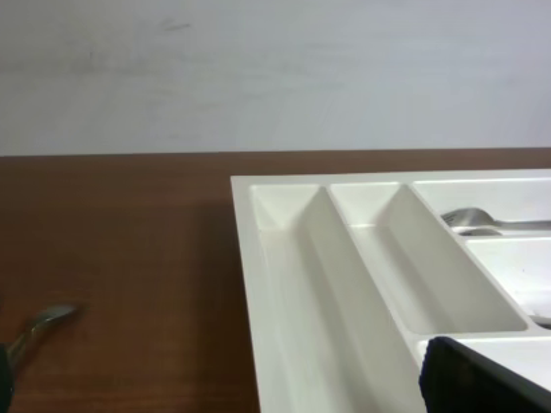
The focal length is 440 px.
Horizontally, the tray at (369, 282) is offset from the gripper to the right.
To reach the utensil at (467, 216), the hand has to go right.
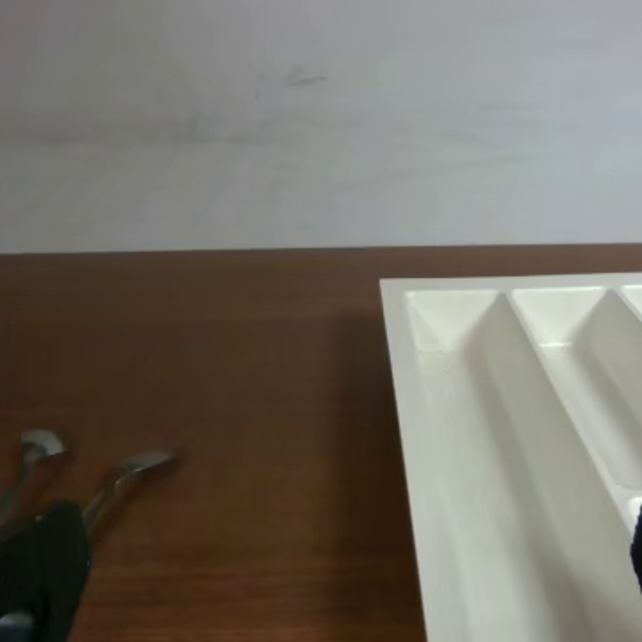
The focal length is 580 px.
Horizontally, the slim metal utensil at (45, 446) is offset from the gripper to the left.
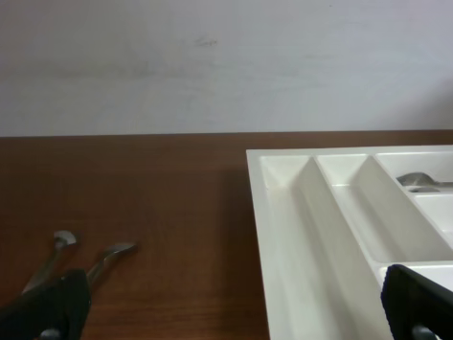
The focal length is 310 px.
Horizontally, the utensil at (66, 238) is offset from the gripper to the left.
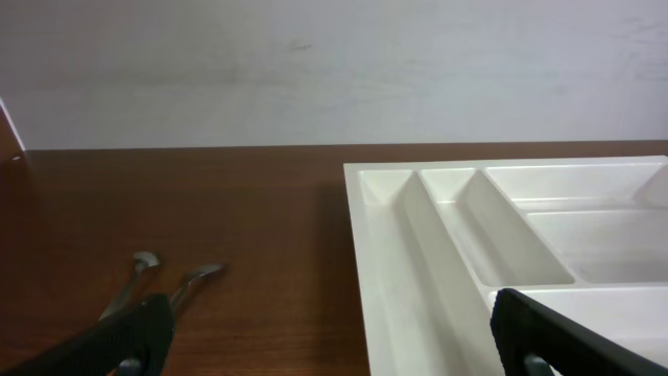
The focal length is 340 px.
Horizontally, the tray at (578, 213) is offset from the gripper to the right.
